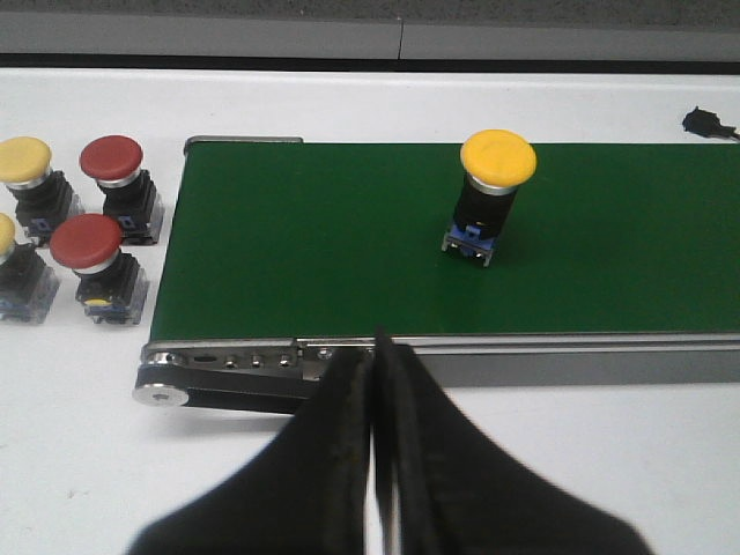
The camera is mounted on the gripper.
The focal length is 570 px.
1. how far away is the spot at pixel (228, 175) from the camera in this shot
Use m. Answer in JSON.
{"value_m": 0.374}
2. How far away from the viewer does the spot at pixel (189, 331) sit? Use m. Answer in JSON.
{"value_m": 0.305}
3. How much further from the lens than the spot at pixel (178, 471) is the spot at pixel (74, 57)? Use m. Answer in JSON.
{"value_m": 0.199}
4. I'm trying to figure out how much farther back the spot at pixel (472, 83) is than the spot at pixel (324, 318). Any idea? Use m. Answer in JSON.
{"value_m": 0.234}
